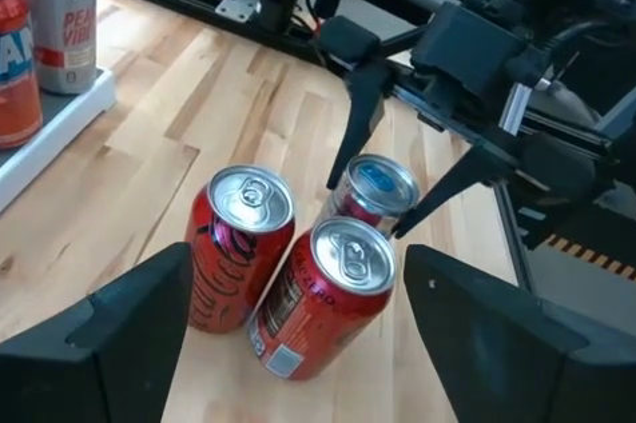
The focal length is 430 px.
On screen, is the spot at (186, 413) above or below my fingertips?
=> Below
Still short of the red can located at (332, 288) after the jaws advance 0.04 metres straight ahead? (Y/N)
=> Y
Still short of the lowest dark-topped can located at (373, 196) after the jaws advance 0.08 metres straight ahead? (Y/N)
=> Y
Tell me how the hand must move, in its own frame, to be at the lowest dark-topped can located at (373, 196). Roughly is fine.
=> Right 6 centimetres, then down 4 centimetres, then forward 16 centimetres
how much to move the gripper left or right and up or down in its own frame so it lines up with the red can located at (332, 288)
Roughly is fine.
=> Right 3 centimetres, then down 8 centimetres
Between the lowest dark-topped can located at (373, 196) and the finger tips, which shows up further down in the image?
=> The finger tips
